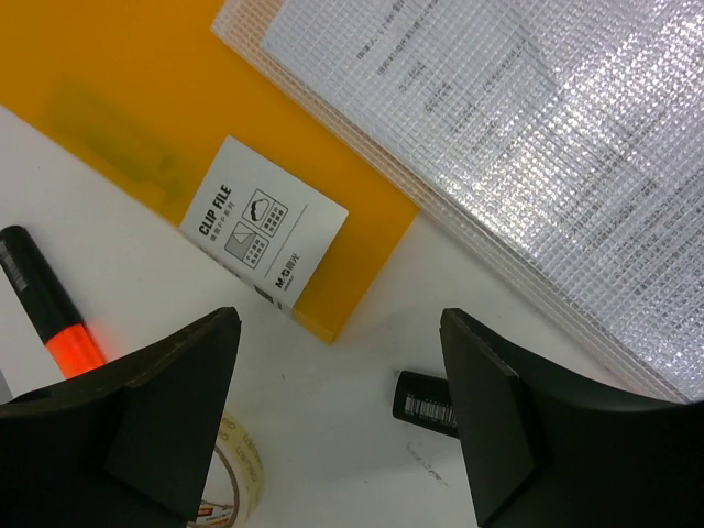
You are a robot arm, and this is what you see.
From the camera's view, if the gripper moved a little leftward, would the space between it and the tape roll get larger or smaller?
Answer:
smaller
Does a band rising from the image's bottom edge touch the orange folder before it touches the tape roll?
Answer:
no
